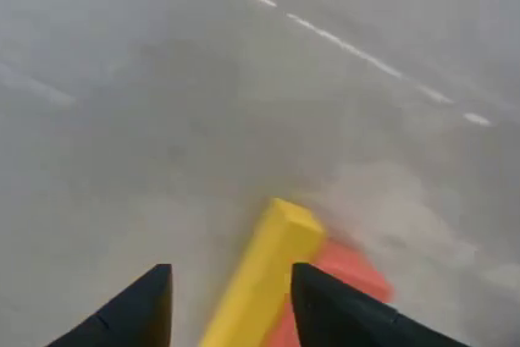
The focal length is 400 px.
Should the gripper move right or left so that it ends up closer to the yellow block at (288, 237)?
right
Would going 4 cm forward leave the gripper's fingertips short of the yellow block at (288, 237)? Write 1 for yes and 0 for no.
0
